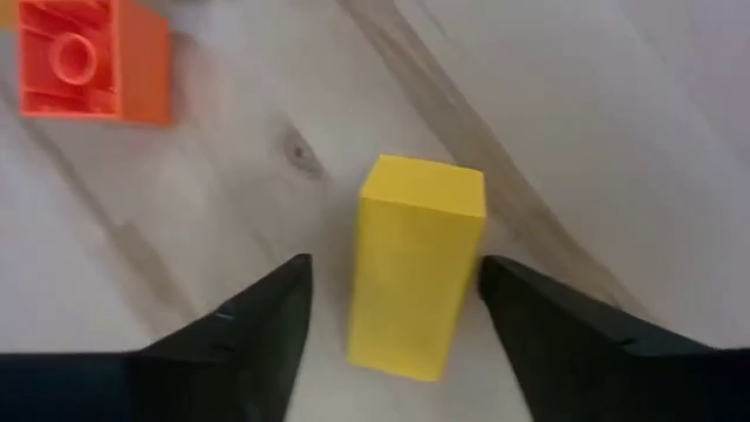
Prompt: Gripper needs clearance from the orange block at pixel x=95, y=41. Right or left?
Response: right

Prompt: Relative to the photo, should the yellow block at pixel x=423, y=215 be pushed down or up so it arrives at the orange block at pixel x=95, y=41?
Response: up

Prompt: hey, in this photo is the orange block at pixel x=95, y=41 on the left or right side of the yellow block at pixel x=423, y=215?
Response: left

